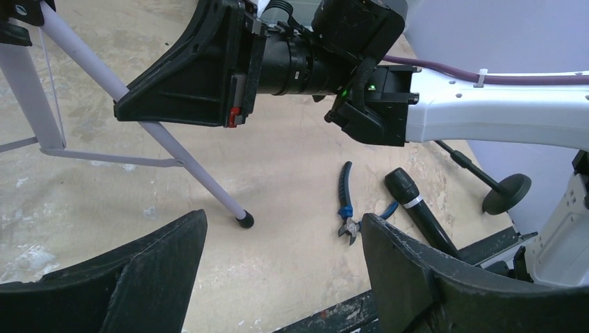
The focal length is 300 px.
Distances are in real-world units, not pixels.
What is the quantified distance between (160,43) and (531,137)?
52.2 centimetres

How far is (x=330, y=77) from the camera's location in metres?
0.29

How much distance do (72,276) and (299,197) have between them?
0.41 metres

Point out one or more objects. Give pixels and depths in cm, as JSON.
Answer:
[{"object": "black round-based stand", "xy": [507, 194], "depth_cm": 62.2}, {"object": "black microphone", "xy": [417, 208], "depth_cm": 54.2}]

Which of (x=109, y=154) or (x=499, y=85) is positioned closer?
(x=499, y=85)

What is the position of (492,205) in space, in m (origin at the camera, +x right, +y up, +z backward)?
(0.424, -0.083, -0.651)

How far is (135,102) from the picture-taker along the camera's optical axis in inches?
8.92

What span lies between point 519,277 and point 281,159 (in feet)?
1.40

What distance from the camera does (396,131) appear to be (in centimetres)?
29.2

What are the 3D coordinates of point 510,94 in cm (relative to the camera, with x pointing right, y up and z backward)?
(18.3, 6.4, -25.6)

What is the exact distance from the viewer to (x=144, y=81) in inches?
8.88

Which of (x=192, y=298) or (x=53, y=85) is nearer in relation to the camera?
(x=192, y=298)

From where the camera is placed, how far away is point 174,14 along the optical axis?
0.53 metres

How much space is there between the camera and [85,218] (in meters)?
0.34

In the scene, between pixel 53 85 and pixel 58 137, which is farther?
pixel 53 85

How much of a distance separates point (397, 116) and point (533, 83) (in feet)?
0.39

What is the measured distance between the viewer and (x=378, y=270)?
0.12 m

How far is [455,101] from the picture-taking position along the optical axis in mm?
266
